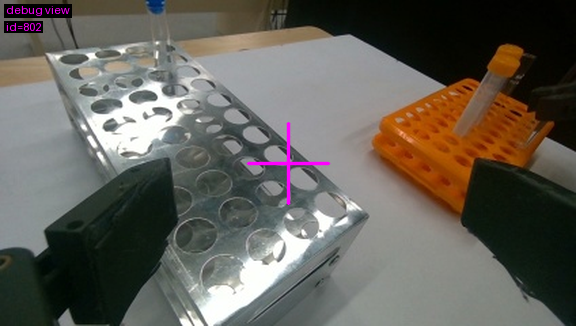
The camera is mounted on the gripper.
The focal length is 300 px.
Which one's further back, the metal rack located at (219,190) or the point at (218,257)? The farther one is the metal rack located at (219,190).
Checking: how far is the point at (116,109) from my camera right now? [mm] Looks like 190 millimeters.
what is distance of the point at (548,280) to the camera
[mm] Looks like 66 millimeters.
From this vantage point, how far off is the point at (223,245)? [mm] It's about 135 millimeters away.
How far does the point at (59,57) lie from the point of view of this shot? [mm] 221 millimeters, roughly.
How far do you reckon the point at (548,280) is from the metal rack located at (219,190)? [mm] Close to 133 millimeters.
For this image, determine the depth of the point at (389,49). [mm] Somewhere near 1242 millimeters.
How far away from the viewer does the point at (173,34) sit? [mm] I'd estimate 2042 millimeters.
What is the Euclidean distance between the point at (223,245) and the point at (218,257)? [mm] I'd say 7 millimeters.
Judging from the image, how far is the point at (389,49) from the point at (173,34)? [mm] About 1521 millimeters apart.
